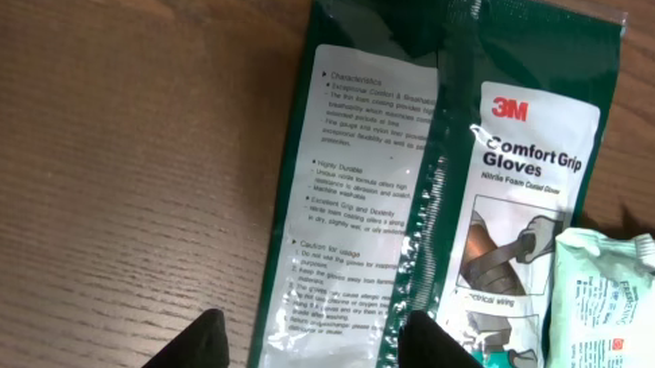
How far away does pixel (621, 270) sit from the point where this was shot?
189 millimetres

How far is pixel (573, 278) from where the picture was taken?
189 millimetres

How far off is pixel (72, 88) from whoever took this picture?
172 millimetres

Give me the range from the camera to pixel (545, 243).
191 millimetres

